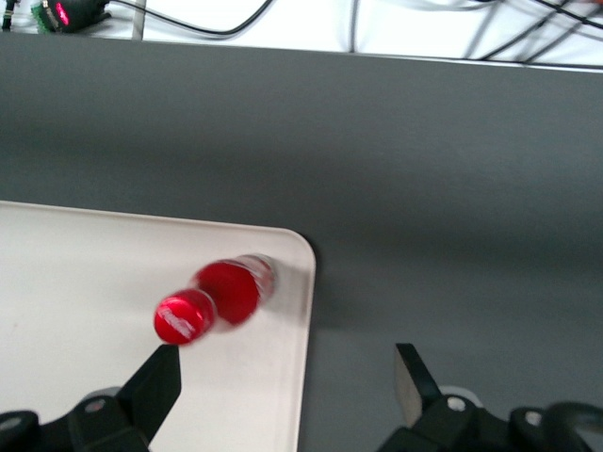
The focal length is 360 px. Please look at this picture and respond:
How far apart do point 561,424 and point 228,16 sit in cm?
44.9

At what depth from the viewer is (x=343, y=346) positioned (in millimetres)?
372

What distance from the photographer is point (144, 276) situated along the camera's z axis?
1.257ft

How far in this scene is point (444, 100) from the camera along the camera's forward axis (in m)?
0.379

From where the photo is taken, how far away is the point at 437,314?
0.370 metres

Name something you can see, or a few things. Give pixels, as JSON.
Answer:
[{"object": "bottle", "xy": [221, 298]}]

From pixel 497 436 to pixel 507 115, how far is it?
0.369 m

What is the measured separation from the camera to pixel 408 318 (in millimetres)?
371

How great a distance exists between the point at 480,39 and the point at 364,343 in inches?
13.69

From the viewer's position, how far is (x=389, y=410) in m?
0.368

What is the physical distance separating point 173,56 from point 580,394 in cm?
55.0

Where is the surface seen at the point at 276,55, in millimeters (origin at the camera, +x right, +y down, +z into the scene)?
(-31, -184, 388)

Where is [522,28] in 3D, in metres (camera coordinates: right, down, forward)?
(0.232, -0.213, 0.385)

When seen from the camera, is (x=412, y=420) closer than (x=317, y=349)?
Yes

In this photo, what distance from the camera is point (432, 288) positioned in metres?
0.371

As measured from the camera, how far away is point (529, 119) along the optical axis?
374 mm

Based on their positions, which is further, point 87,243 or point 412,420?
point 87,243
